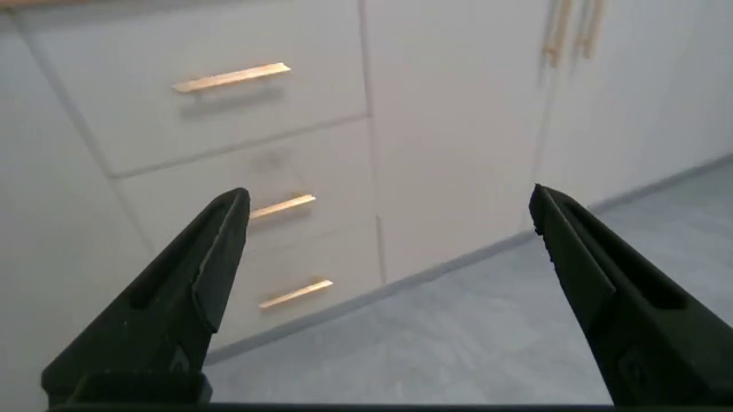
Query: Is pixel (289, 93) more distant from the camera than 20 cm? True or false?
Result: True.
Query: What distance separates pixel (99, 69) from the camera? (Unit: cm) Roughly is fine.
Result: 45 cm.
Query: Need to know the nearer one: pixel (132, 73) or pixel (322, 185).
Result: Pixel (132, 73).
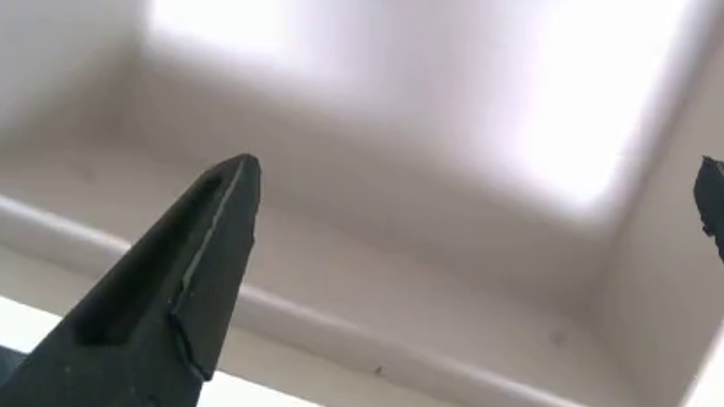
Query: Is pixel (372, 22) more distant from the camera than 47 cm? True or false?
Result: False.
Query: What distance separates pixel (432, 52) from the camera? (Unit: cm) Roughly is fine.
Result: 34 cm.
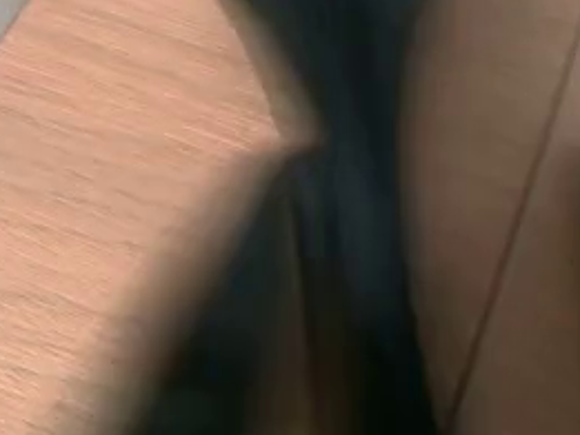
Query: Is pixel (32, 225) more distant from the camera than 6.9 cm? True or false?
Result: True.
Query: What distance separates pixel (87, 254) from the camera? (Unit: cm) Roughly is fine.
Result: 13 cm.
